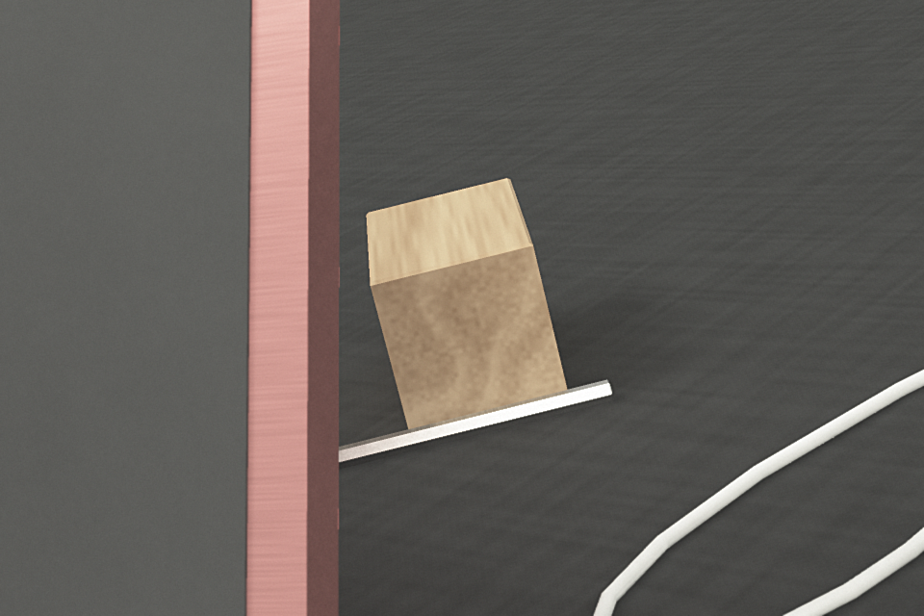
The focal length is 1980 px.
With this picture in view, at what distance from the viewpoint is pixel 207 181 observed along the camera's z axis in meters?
0.266

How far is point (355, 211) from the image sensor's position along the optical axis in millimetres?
695

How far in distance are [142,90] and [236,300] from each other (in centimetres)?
3.4

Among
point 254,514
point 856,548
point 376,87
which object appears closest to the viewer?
point 254,514

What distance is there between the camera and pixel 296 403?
0.256 m

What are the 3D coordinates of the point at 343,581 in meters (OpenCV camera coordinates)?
(-0.025, 0.057, 0.414)

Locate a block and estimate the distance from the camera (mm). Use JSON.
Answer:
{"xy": [461, 303], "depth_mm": 468}

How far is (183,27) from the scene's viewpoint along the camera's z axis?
0.891ft

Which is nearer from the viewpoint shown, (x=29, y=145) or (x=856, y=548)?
(x=29, y=145)

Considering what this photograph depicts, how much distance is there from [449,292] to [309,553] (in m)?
0.218

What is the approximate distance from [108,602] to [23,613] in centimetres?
1.4

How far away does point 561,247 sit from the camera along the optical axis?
1.959 ft

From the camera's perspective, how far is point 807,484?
1.329ft

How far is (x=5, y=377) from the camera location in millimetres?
278

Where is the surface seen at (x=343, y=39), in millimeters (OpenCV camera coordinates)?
(-62, -139, 1025)

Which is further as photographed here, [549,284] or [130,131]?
[549,284]

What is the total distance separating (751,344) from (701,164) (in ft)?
0.560

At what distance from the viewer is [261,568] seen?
0.838 feet
